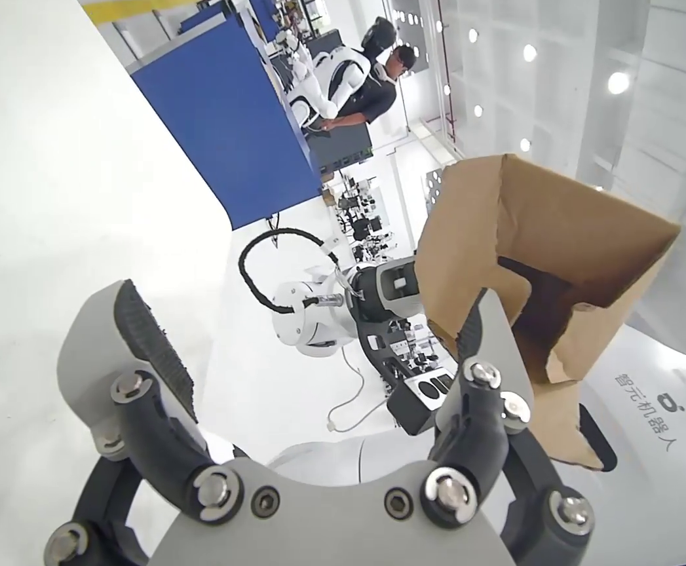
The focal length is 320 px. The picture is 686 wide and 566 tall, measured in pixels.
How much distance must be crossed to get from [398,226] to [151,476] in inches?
259.53

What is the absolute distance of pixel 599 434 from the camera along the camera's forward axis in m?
0.30

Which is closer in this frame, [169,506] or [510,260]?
[510,260]

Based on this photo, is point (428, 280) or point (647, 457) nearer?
point (428, 280)

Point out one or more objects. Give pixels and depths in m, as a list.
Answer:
- open brown carton (553,238): 0.134 m

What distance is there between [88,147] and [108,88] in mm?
126

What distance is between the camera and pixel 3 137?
0.24 meters

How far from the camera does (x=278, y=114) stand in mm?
998

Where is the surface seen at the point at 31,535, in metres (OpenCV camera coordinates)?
(-0.206, 0.167, 0.176)

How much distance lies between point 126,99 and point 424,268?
504 mm

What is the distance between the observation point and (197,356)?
1.342 ft

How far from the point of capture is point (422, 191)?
636.7 centimetres

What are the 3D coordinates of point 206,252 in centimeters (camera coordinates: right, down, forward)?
(-22.6, -5.0, 51.0)

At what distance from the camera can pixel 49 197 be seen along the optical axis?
0.887ft

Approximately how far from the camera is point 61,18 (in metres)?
0.34

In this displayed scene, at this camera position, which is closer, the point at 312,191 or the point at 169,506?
the point at 169,506

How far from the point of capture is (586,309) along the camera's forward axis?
12.9 cm

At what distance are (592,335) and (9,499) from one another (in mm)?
346
